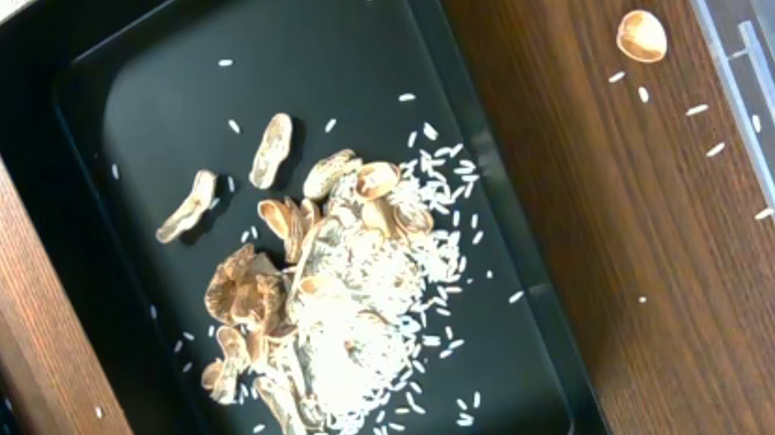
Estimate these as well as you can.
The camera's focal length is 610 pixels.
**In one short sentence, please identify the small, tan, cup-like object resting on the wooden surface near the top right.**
It is a piece of empty nutshell.

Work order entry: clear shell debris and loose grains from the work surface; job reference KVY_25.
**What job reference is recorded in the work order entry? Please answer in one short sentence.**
The job reference recorded is KVY_25.

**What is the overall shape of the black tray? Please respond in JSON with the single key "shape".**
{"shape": "rectangular"}

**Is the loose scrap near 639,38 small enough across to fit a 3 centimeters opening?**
Yes

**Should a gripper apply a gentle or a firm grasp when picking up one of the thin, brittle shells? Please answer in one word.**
Gentle

